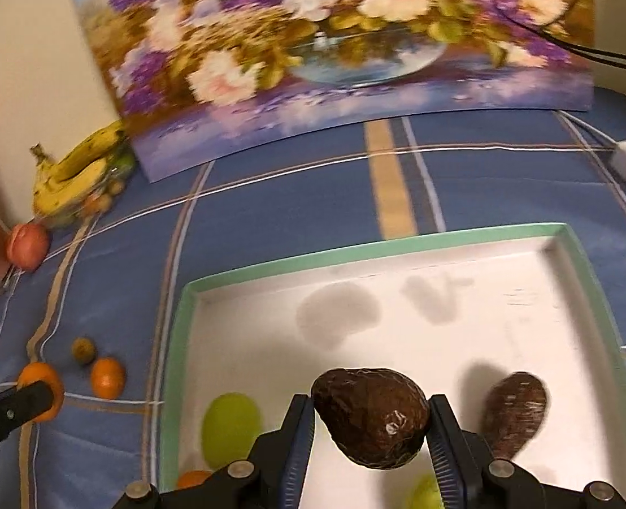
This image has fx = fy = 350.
**Question:** At which pixel can you see a dark brown avocado, and how far away, in mm?
**Answer:** (372,416), 96mm

**Question:** Locate the tray with one point.
**Answer:** (588,277)

**Question:** More than 79mm between the camera and the green fruit at (231,428)?
**Answer:** Yes.

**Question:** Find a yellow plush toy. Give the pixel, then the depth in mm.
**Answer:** No yellow plush toy in view.

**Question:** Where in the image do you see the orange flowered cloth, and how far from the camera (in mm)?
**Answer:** Not found.

